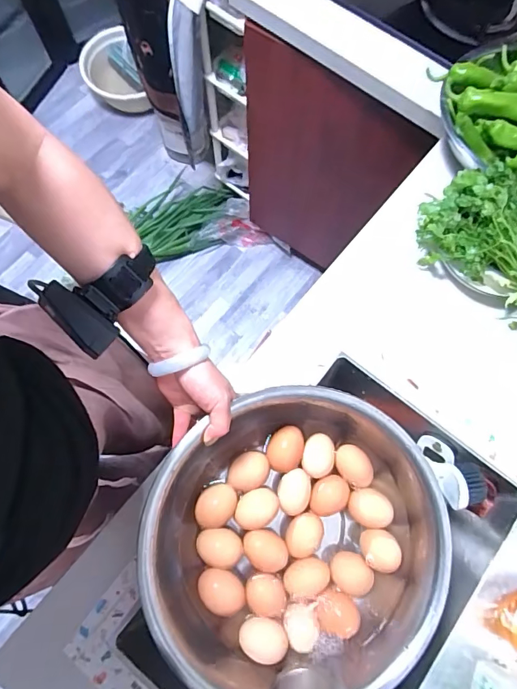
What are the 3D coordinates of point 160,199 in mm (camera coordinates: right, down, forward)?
(-350, -519, 1552)

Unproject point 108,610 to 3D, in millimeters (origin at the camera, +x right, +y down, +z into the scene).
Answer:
(-175, 314, 489)

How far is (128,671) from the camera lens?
18.47 inches

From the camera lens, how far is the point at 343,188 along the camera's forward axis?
1088mm

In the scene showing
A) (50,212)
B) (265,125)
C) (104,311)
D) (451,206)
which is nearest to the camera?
(50,212)

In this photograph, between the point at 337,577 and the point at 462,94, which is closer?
the point at 337,577

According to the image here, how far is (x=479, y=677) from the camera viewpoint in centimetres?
44.6

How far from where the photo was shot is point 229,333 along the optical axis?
140.4 centimetres

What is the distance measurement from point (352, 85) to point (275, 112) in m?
0.25

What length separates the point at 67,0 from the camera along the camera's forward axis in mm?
1581

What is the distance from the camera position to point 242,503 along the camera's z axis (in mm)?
505

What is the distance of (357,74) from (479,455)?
2.248 ft

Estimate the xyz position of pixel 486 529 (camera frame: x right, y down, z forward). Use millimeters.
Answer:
(367, 298, 654)

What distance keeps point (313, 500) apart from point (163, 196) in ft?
4.37

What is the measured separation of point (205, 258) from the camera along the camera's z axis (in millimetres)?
1468

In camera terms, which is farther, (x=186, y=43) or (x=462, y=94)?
(x=186, y=43)

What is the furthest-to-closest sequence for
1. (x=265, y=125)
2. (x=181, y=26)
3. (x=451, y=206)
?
(x=265, y=125)
(x=181, y=26)
(x=451, y=206)

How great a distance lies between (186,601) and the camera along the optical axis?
0.49 metres

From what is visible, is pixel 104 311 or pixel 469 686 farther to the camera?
pixel 469 686

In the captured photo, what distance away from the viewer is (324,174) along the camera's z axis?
3.612ft

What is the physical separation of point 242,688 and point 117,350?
398 mm

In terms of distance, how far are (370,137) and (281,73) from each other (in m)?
0.23

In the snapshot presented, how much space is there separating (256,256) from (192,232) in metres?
0.23
